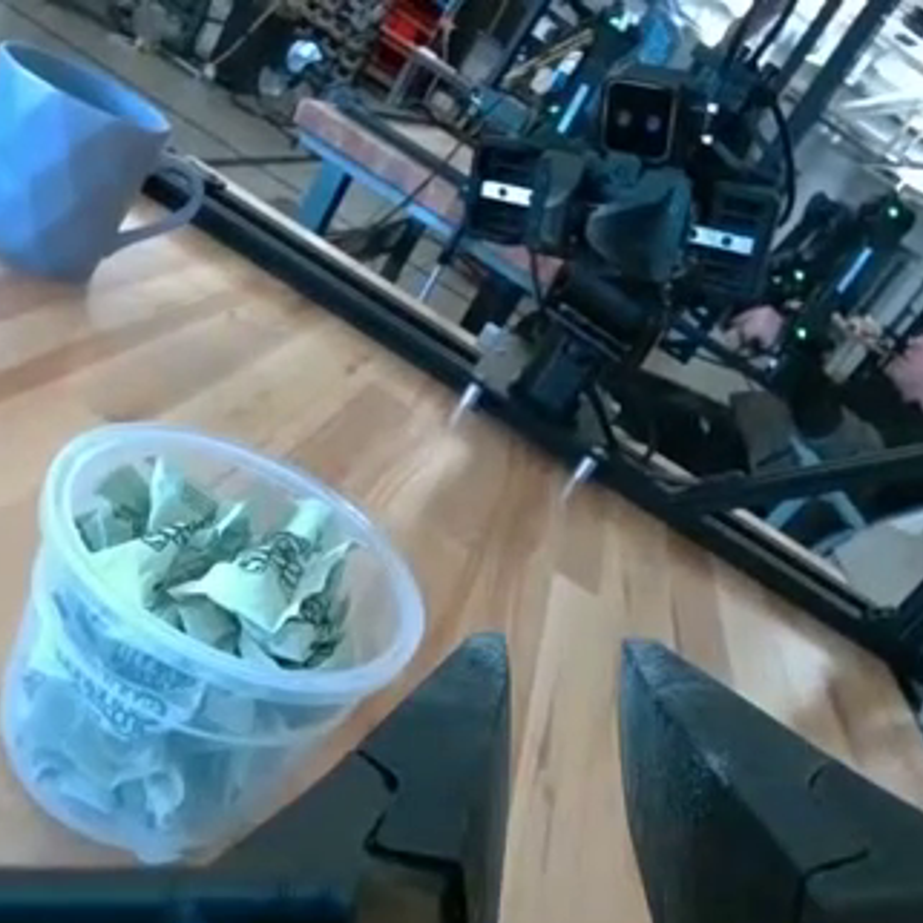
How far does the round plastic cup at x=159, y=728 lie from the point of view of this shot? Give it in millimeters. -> Roughly 214mm from the viewpoint.
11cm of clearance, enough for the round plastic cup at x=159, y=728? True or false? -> true
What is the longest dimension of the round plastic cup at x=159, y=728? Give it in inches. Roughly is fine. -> My estimate is 5in.
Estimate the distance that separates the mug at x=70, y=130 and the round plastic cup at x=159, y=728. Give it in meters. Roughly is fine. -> My estimate is 0.38m.
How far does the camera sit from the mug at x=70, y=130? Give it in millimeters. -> That's 469mm.
